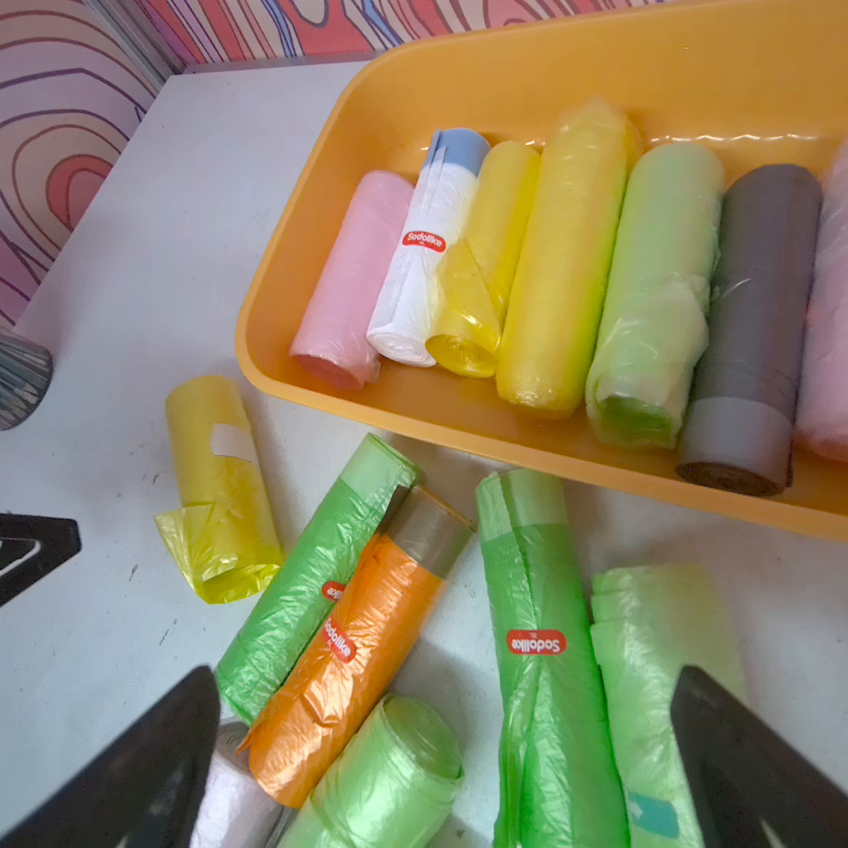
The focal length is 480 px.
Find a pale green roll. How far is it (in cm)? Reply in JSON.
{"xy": [652, 331], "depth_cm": 21.4}
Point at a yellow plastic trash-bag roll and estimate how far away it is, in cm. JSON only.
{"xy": [219, 534], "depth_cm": 27.1}
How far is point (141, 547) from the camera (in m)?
0.348
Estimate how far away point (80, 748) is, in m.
0.308
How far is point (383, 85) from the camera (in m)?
0.337
